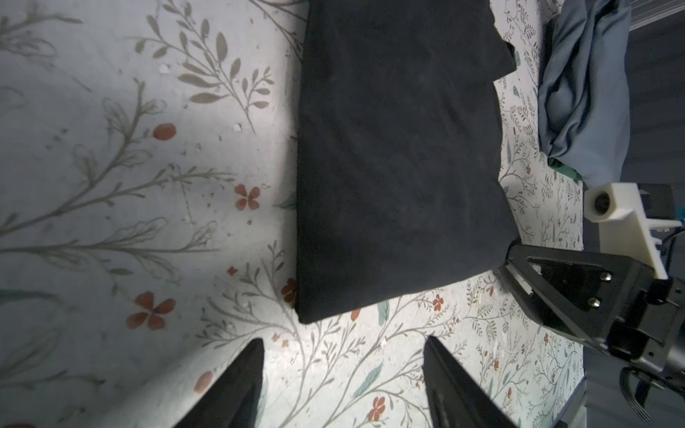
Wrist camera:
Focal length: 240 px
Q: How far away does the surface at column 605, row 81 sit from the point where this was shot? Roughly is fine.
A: Approx. 0.34m.
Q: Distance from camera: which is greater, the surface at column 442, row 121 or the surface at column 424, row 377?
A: The surface at column 442, row 121.
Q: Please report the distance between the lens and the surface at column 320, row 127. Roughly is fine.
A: Approx. 0.11m.
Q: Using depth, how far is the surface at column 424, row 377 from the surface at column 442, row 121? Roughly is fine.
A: Approx. 0.14m.
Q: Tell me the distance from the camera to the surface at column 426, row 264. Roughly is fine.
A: Approx. 0.15m.
